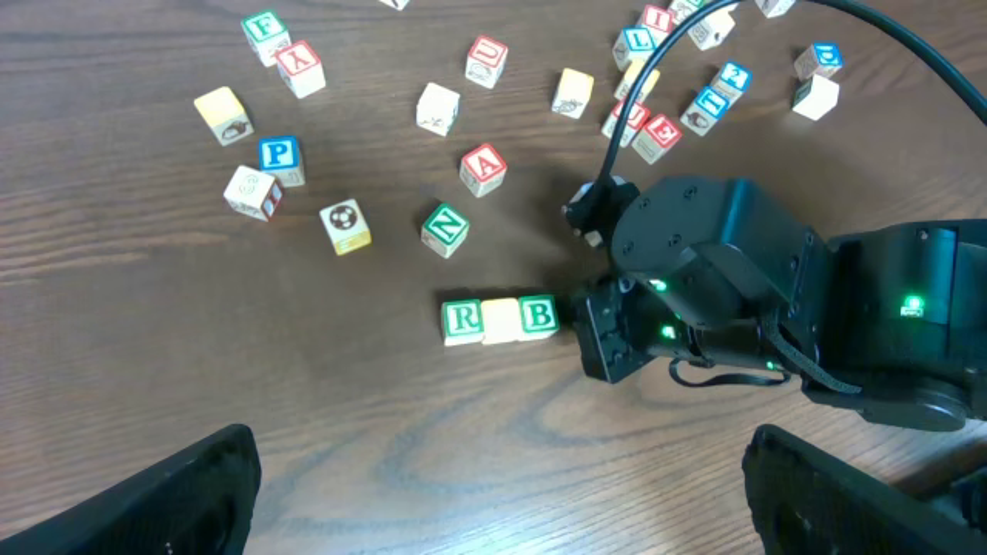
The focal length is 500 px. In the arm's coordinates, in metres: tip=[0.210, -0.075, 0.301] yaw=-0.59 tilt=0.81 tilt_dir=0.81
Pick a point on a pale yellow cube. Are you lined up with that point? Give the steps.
Pale yellow cube: at (501, 309)
Spot straight below the gripper: (425, 455)
Offset right in the image ≈ 0.053 m
Offset up in the image ≈ 0.110 m
Image right, in the arm's axes = (cos(yaw), sin(yaw)) = (cos(-0.59), sin(-0.59)) = (0.831, -0.556)
Image up, in the arm's axes = (-sin(yaw), cos(yaw)) = (0.556, 0.831)
Move = offset right × image right + offset up × image up = 0.053 × (0.831, -0.556) + 0.110 × (0.556, 0.831) = (0.105, 0.062) m
Target = tip + move = (0.210, -0.075) + (0.105, 0.062) = (0.315, -0.013) m
Distance to move = √(0.105² + 0.062²) = 0.122 m
Lined up (within 0.02 m)? 0.122 ≥ 0.02, so no
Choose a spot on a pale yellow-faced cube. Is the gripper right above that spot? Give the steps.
Pale yellow-faced cube: at (574, 91)
Spot straight below the gripper: (425, 455)
Offset right in the image ≈ 0.121 m
Offset up in the image ≈ 0.324 m
Image right, in the arm's axes = (cos(yaw), sin(yaw)) = (cos(-0.59), sin(-0.59)) = (0.831, -0.556)
Image up, in the arm's axes = (-sin(yaw), cos(yaw)) = (0.556, 0.831)
Move = offset right × image right + offset up × image up = 0.121 × (0.831, -0.556) + 0.324 × (0.556, 0.831) = (0.281, 0.202) m
Target = tip + move = (0.210, -0.075) + (0.281, 0.202) = (0.491, 0.127) m
Distance to move = √(0.281² + 0.202²) = 0.346 m
Lined up (within 0.02 m)? 0.346 ≥ 0.02, so no
